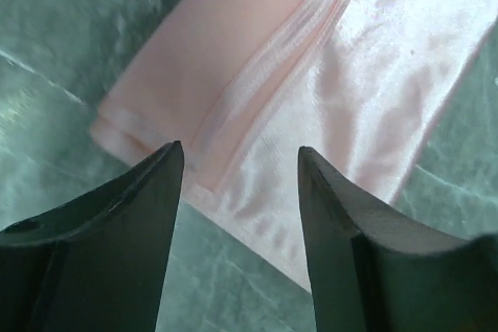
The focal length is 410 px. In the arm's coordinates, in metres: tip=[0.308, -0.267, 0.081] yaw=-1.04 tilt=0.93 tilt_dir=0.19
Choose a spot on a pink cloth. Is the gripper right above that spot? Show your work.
Pink cloth: at (334, 24)
Spot straight below the gripper: (191, 137)
Offset right in the picture ~ 0.082 m
Offset up in the picture ~ 0.063 m
Picture right, in the arm's axes = (cos(yaw), sin(yaw)) = (cos(-1.04), sin(-1.04)) = (0.506, -0.862)
Picture up, in the arm's axes = (-sin(yaw), cos(yaw)) = (0.862, 0.506)
Move = offset right * picture right + offset up * picture up = 0.082 * (0.506, -0.862) + 0.063 * (0.862, 0.506) = (0.096, -0.039) m
Goal = tip + move = (0.308, -0.267) + (0.096, -0.039) = (0.404, -0.306) m
Length of the move = sqrt(0.096**2 + (-0.039)**2) = 0.104 m
Lined up (within 0.02 m)? 0.104 >= 0.02, so no
